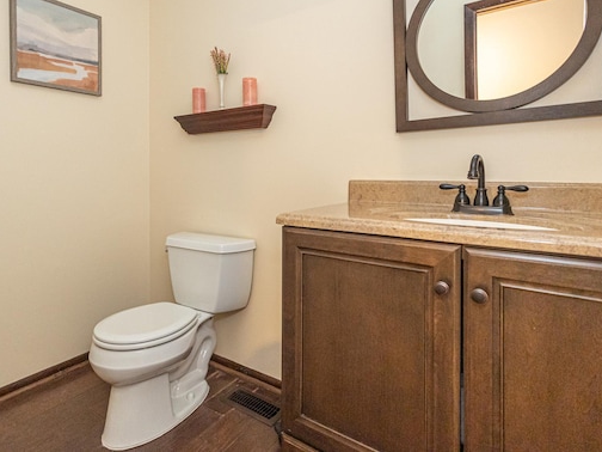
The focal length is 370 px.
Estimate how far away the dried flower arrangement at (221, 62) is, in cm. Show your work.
Opposite edges: (217, 46), (217, 74)
Physical span ≈ 14.2 cm
Apparent span = 74 - 46 = 28 px
Depth = focal length * physical span / apparent span = 370 * 14.2 / 28 = 187.6 cm
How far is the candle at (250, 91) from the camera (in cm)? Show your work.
Opposite edges: (249, 77), (249, 105)
Physical span ≈ 13.7 cm
Apparent span = 105 - 77 = 28 px
Depth = focal length * physical span / apparent span = 370 * 13.7 / 28 = 181.0 cm
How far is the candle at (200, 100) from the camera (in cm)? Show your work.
Opposite edges: (198, 87), (198, 113)
Physical span ≈ 14.0 cm
Apparent span = 113 - 87 = 26 px
Depth = focal length * physical span / apparent span = 370 * 14.0 / 26 = 199.2 cm
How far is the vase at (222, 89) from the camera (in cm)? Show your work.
Opposite edges: (221, 73), (221, 108)
Physical span ≈ 18.3 cm
Apparent span = 108 - 73 = 35 px
Depth = focal length * physical span / apparent span = 370 * 18.3 / 35 = 193.5 cm
